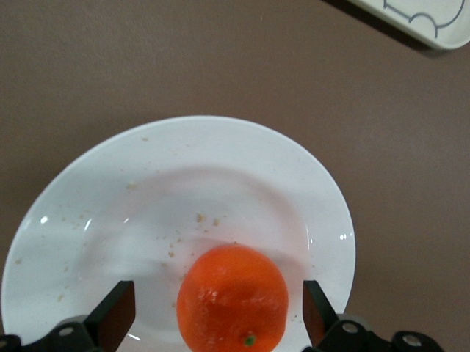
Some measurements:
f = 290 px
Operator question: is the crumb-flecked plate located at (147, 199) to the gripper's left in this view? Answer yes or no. Yes.
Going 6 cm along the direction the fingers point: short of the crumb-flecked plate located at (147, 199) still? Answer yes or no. No.
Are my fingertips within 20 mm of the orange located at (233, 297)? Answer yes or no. Yes.
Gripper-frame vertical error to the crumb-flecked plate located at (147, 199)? 4.7 cm up.
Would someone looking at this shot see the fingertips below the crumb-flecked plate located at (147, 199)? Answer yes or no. Yes.
